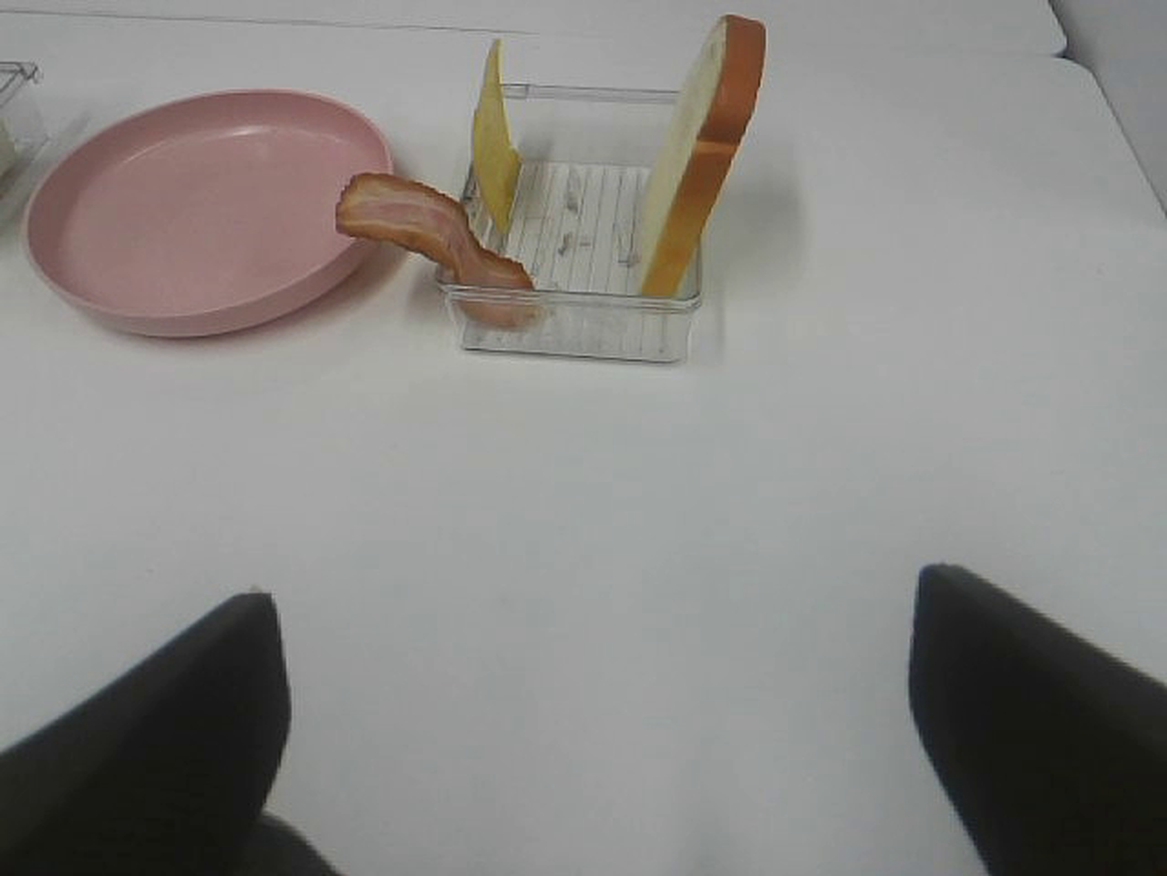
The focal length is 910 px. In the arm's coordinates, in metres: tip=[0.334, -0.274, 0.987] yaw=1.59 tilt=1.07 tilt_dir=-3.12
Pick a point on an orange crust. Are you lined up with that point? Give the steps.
Orange crust: at (735, 99)
Going straight down, the gripper lands: below the image
Offset right in the image ≈ 0.071 m
Offset up in the image ≈ 0.309 m
Image right, in the arm's axes = (cos(yaw), sin(yaw)) = (cos(1.59), sin(1.59)) = (-0.019, 1.000)
Image up, in the arm's axes = (-sin(yaw), cos(yaw)) = (-1.000, -0.019)
Move = offset right · image right + offset up · image up = 0.071 · (-0.019, 1.000) + 0.309 · (-1.000, -0.019) = (-0.310, 0.065) m
New position = tip + move = (0.334, -0.274) + (-0.310, 0.065) = (0.024, -0.209) m
Distance to move = √((-0.310)² + 0.065²) = 0.317 m
Lined up (within 0.02 m)? 0.317 ≥ 0.02, so no
